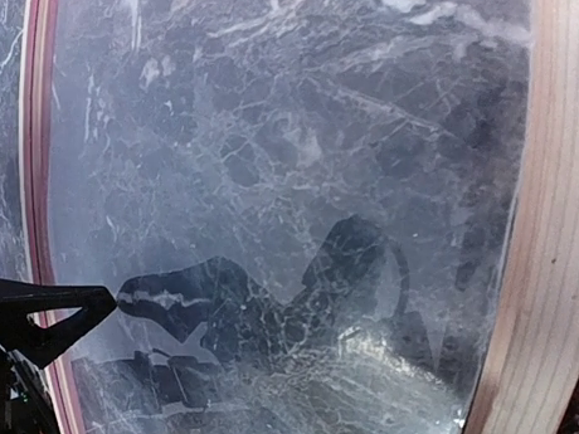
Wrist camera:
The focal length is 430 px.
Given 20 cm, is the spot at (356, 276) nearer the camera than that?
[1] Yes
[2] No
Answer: 1
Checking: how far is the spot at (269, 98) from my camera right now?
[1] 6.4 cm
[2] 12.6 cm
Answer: 2
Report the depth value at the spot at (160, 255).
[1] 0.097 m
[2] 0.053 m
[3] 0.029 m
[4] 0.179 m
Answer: 4
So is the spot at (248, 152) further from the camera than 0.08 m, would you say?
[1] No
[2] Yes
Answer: 2
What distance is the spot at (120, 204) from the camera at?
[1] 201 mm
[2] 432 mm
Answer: 1
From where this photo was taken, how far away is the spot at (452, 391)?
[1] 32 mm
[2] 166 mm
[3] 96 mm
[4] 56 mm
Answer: 3
